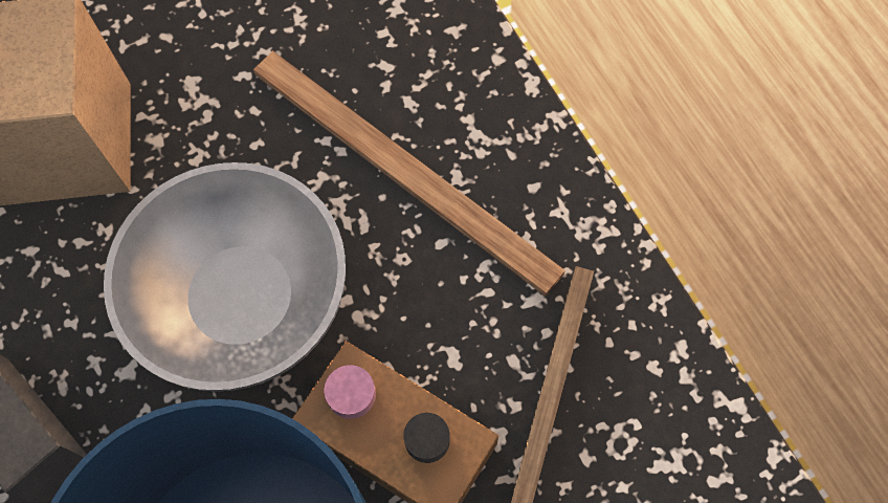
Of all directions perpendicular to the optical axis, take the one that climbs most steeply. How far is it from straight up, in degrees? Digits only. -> 69
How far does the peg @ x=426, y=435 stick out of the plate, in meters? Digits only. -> 0.01
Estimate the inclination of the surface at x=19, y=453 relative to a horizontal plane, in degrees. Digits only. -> 0
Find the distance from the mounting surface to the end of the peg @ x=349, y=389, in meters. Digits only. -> 0.01
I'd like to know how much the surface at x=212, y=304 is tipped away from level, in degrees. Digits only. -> 0
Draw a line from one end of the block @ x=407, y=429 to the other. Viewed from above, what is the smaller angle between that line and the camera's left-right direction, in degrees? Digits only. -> 32
